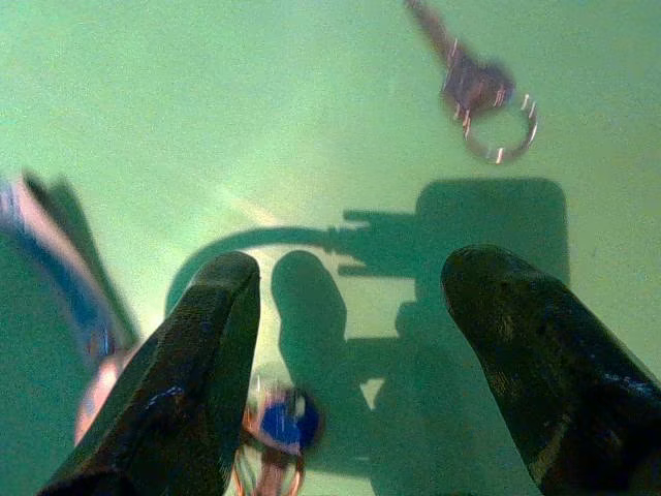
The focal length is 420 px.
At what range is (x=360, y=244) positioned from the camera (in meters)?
0.13

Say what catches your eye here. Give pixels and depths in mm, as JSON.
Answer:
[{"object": "single key", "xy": [476, 87], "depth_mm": 125}]

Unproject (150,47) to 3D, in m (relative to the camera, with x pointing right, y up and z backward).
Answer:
(-0.057, 0.064, -0.134)

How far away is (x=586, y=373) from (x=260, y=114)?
0.361ft

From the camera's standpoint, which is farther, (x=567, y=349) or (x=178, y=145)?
(x=178, y=145)

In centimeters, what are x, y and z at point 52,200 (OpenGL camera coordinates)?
(-8.8, 1.4, -13.3)

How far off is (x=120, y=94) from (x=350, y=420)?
12.5cm

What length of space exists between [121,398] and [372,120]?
0.330ft

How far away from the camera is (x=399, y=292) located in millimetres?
127

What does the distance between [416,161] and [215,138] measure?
6.4 centimetres

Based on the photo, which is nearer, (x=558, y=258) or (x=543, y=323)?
(x=543, y=323)

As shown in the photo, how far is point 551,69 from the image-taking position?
123mm

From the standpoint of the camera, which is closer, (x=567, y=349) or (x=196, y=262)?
(x=567, y=349)

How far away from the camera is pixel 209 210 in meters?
0.13

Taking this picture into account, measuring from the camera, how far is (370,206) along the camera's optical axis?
0.423ft

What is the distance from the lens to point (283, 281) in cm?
12.9

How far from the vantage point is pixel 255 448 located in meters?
0.12

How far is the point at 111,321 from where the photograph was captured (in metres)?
0.13
